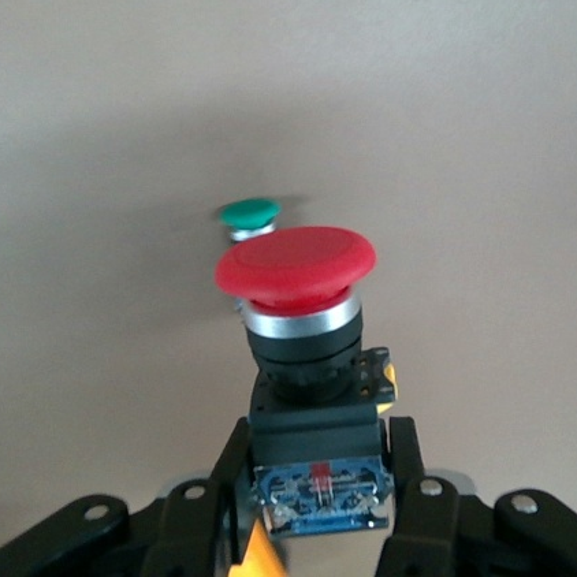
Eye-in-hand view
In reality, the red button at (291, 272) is 3.8cm wide.
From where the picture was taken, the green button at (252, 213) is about 33.8cm away.
